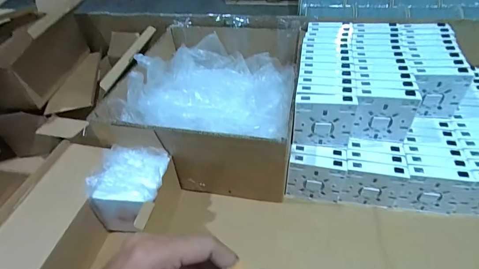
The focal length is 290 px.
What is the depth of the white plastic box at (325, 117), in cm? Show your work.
Opposite edges: (293, 119), (355, 119)
Actual size ~ 9.4 cm
Apparent size = 355 - 293 = 62 px
Distance from the camera = focal length * actual size / apparent size = 290 * 9.4 / 62 = 44.0 cm
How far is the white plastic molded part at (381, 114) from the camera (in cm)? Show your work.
Opposite edges: (354, 112), (416, 112)
Actual size ~ 9.5 cm
Apparent size = 416 - 354 = 62 px
Distance from the camera = focal length * actual size / apparent size = 290 * 9.5 / 62 = 44.4 cm
